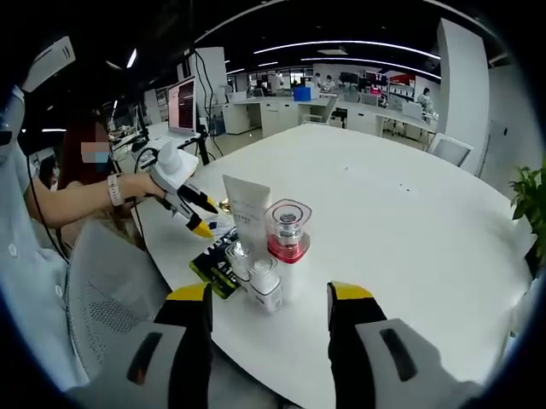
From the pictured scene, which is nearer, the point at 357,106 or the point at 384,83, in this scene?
the point at 357,106

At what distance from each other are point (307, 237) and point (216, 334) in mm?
196

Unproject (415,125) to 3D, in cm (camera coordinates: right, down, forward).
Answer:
(172.5, -94.3, 146.7)

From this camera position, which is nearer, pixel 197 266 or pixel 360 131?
pixel 197 266

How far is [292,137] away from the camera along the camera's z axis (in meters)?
0.878

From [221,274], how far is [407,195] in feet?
1.725

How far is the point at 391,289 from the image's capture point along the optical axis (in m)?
0.227

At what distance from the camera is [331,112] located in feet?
5.878

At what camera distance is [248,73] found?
15.005 feet

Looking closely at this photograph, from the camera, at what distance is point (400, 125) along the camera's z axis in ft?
10.077

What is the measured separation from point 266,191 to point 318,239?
0.220 meters

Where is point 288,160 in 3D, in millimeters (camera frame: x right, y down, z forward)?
(64, -161, 642)

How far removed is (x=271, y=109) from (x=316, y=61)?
11.606 ft

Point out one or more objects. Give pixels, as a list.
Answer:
- clear cap (287,232)

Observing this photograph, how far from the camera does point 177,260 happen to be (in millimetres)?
319

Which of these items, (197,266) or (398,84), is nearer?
(197,266)

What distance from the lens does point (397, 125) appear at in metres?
3.128

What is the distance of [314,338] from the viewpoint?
190 millimetres
